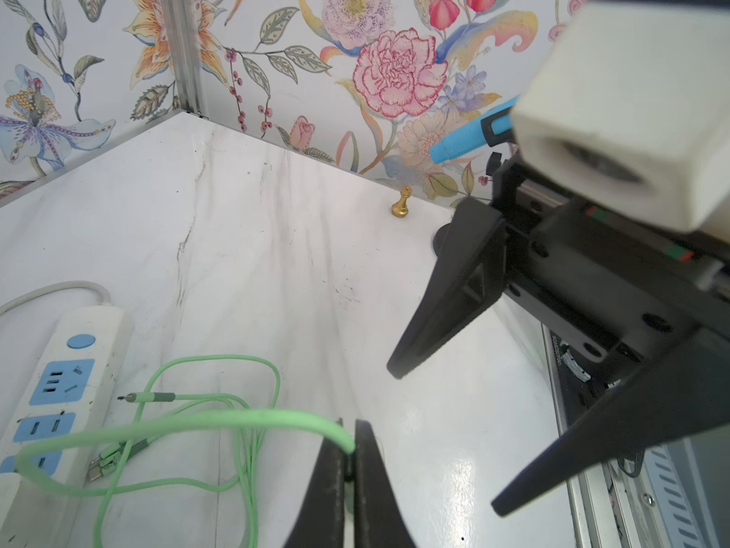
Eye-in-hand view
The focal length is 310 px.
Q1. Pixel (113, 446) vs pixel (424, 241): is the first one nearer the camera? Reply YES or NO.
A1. YES

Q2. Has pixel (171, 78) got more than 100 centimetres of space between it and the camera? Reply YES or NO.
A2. NO

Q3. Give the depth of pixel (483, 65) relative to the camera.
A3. Close to 49.9 centimetres.

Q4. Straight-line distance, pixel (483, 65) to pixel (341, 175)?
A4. It comes to 28.4 centimetres.

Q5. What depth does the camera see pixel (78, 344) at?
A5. Looks like 25.8 centimetres.

